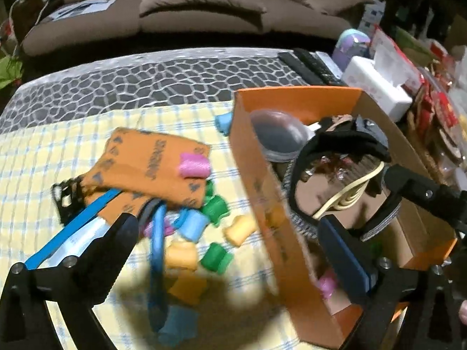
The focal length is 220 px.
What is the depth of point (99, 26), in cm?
68.3
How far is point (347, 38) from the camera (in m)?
0.509
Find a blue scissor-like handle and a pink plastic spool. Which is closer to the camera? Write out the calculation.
Blue scissor-like handle: pixel (158, 244), depth ≈ 20.5 cm
Pink plastic spool: pixel (194, 166), depth ≈ 22.7 cm
Comparison: 20.5 < 22.7
Closer to the camera: blue scissor-like handle
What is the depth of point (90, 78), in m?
0.388
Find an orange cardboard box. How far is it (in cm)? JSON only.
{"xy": [265, 194], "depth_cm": 21.4}
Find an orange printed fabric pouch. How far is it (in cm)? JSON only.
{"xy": [148, 162], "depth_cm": 22.4}
